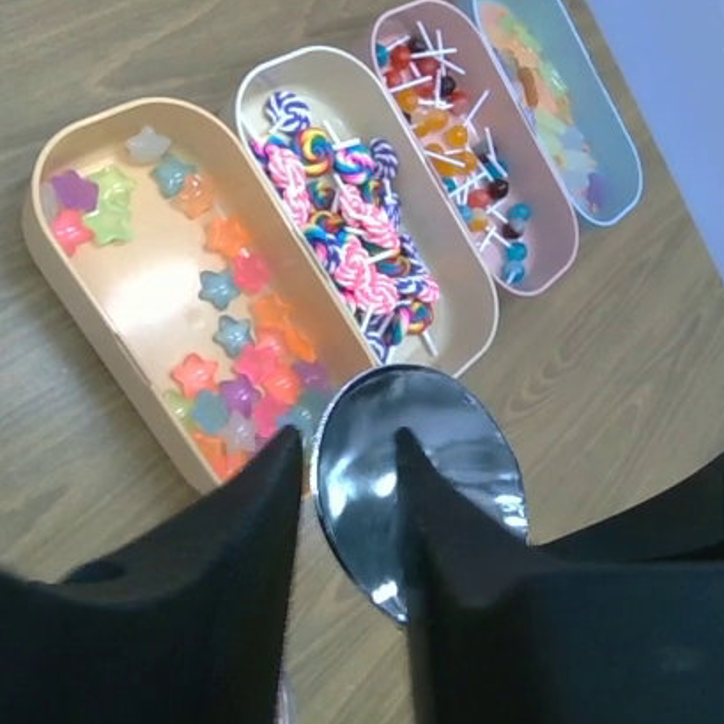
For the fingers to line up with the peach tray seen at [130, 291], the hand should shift eleven centimetres left.
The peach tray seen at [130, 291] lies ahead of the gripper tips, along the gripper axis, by fifteen centimetres.
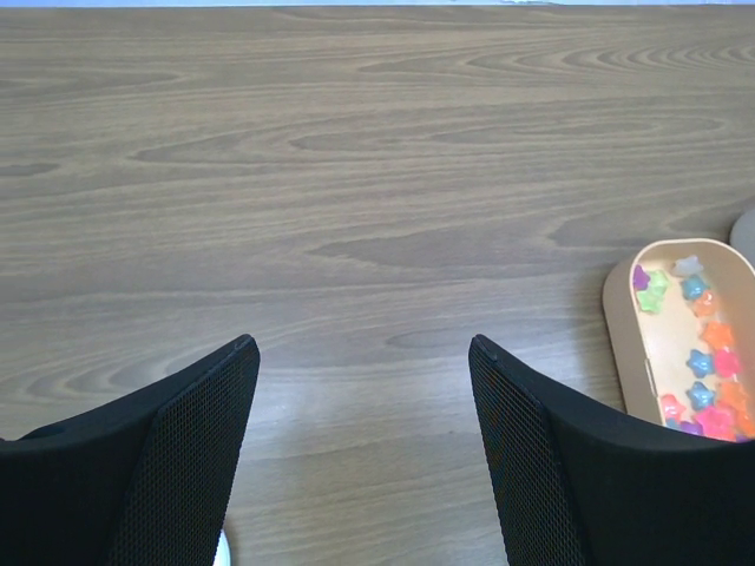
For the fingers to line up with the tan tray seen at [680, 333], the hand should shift twenty-four centimetres right.
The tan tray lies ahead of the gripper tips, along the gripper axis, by twelve centimetres.
